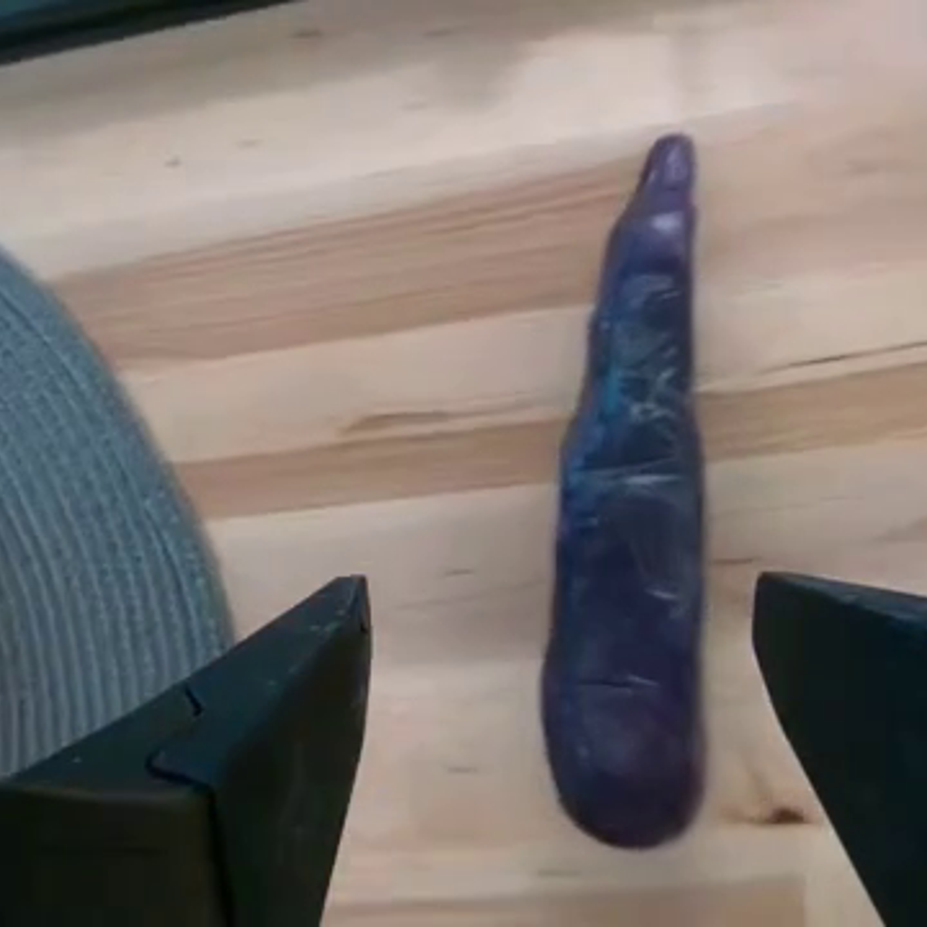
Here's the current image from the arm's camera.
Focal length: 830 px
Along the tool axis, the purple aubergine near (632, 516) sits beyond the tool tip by 69 mm.
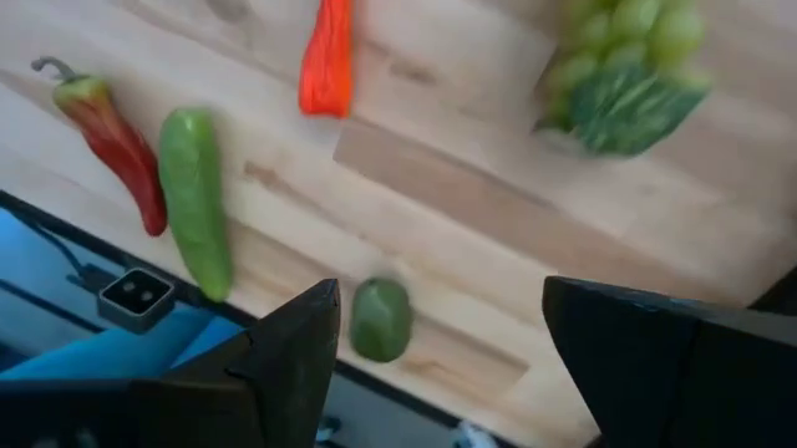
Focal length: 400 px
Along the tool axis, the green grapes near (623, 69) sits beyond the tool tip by 102 mm.
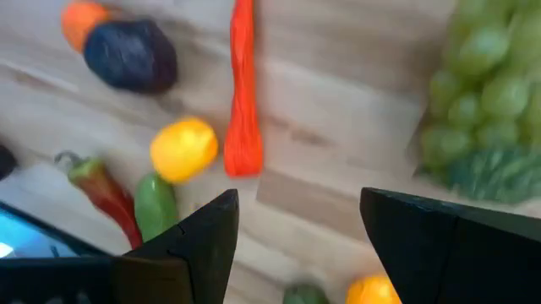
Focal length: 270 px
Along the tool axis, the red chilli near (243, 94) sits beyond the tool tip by 110 mm.
